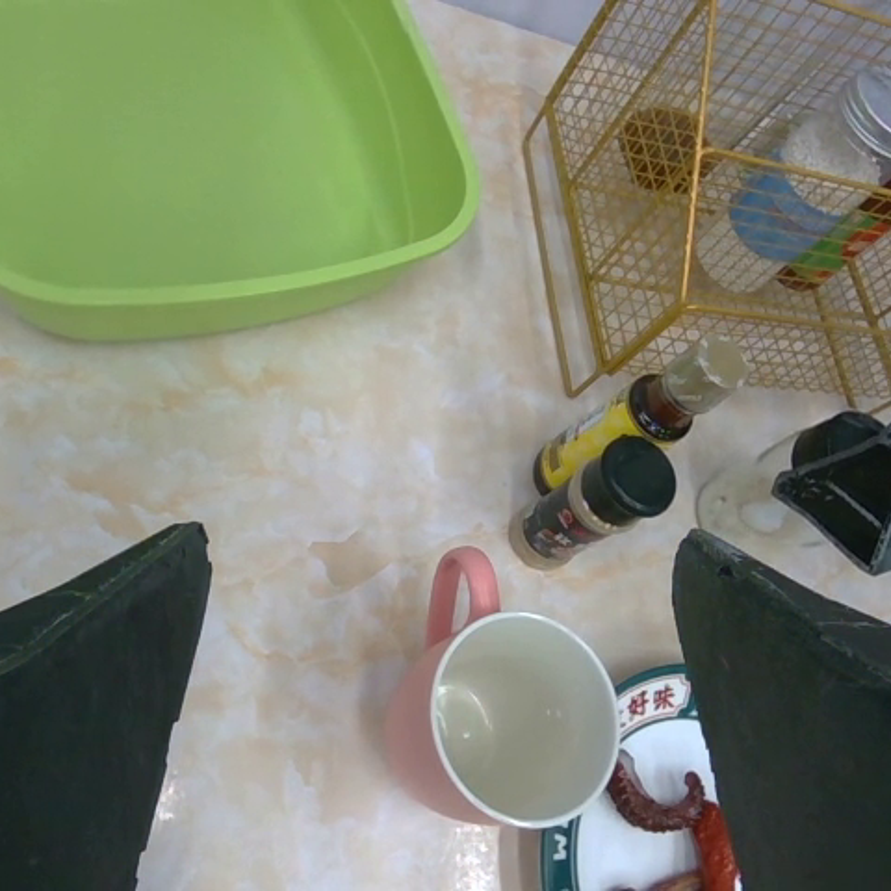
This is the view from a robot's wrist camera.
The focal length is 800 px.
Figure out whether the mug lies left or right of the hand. right
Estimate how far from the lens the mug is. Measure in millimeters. 384 millimeters
